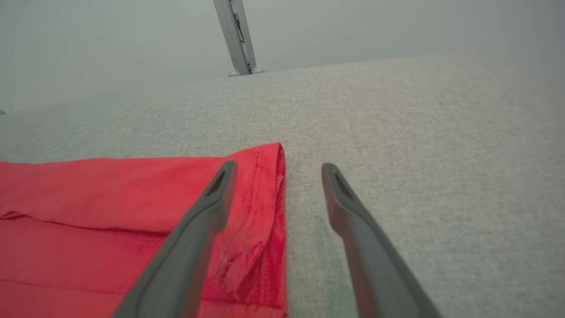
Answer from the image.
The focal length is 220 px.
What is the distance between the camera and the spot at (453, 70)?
24.7 centimetres
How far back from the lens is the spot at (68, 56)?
58.5 centimetres
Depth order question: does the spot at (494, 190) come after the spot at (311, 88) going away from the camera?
No
